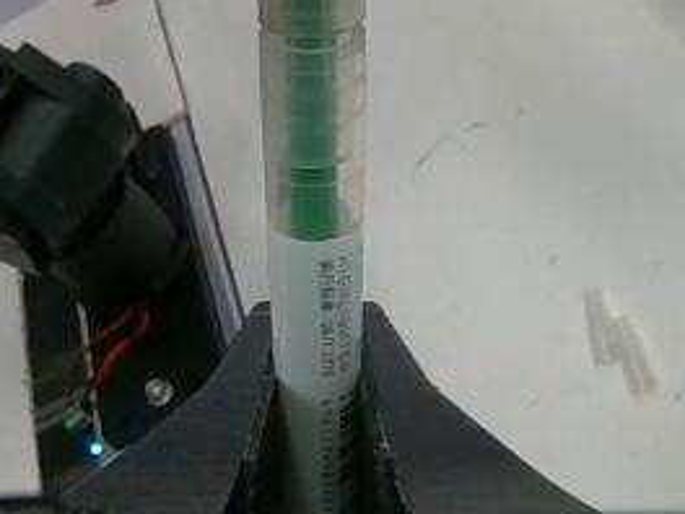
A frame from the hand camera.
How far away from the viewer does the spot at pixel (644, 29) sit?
20 in
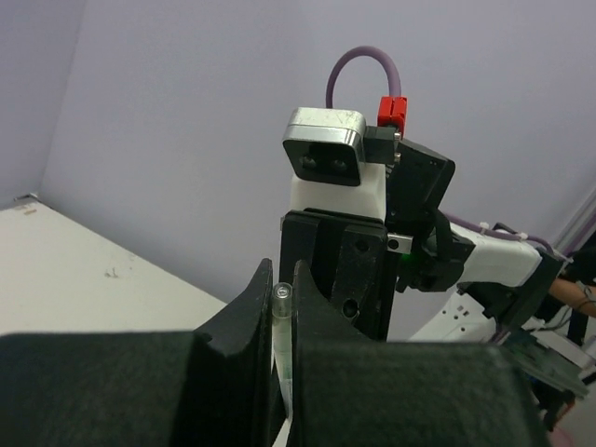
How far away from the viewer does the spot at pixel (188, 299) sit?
29 in
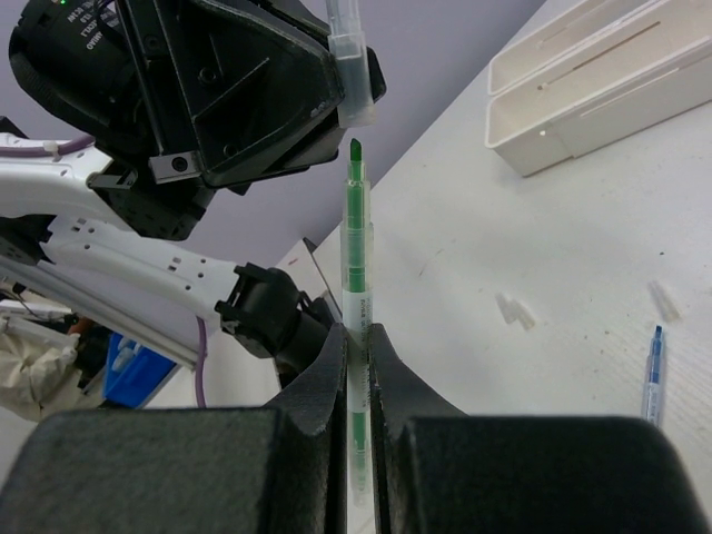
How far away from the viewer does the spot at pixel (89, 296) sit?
27 in
